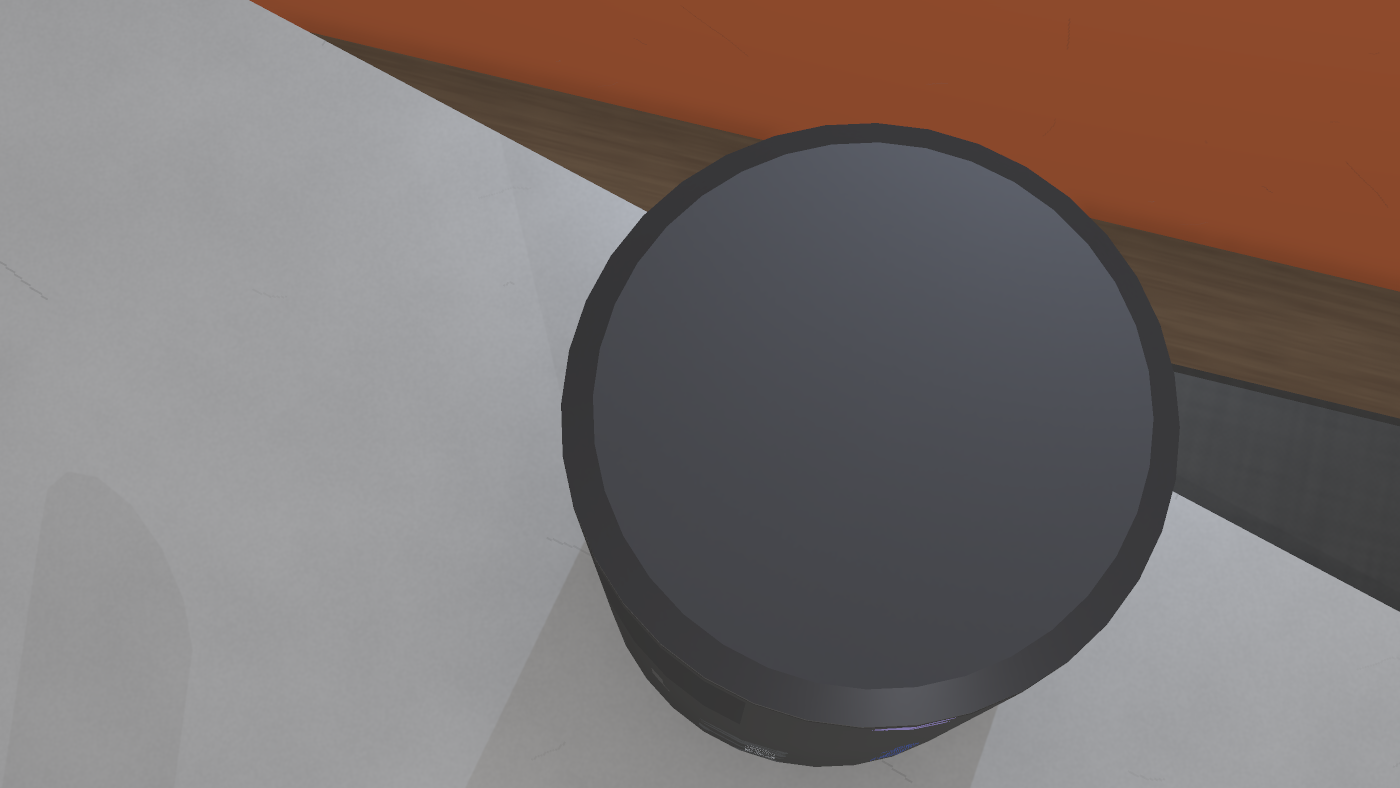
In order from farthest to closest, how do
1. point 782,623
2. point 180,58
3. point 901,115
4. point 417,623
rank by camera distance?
point 901,115 > point 180,58 > point 417,623 > point 782,623

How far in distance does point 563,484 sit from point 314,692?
0.179 ft

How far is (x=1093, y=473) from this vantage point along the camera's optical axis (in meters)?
0.235

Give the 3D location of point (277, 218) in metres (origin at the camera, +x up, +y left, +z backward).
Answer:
(0.031, 0.075, -0.357)

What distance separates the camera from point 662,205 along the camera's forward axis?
245mm

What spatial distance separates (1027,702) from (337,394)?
13.0 centimetres

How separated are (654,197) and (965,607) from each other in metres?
0.997

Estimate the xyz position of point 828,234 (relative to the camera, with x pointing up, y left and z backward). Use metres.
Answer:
(0.019, -0.015, -0.241)

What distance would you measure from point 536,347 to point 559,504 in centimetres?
2.8

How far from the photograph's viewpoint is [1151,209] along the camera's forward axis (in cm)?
117.4

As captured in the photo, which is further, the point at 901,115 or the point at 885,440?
the point at 901,115

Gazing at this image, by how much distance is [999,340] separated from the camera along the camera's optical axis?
0.782 feet

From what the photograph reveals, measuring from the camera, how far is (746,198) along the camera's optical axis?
24.2 centimetres

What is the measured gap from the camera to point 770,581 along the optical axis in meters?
0.232

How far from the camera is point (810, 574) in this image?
9.14 inches

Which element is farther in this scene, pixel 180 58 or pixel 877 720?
pixel 180 58

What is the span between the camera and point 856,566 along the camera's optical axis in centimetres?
23.2
